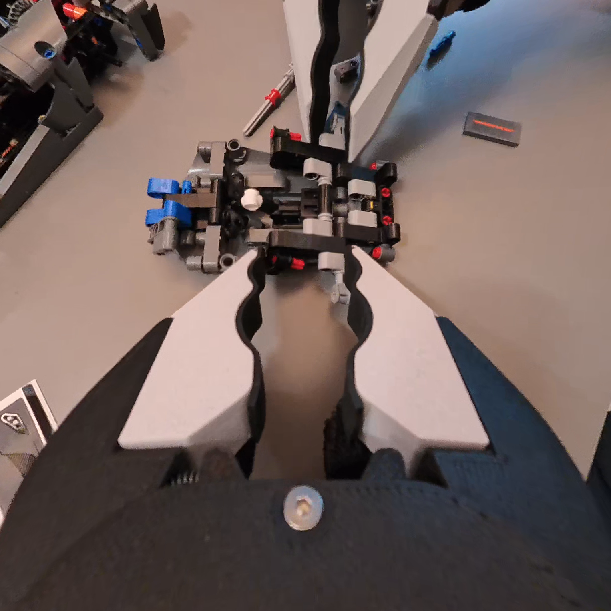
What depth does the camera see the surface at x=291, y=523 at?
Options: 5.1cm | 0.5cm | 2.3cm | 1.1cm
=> 5.1cm
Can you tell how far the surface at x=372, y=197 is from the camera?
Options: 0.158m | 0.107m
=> 0.158m
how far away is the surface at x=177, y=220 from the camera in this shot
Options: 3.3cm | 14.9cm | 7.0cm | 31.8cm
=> 14.9cm
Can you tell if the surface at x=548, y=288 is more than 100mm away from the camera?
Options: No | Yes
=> Yes
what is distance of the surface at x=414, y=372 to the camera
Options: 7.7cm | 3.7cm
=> 7.7cm
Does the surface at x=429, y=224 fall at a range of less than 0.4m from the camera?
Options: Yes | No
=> Yes
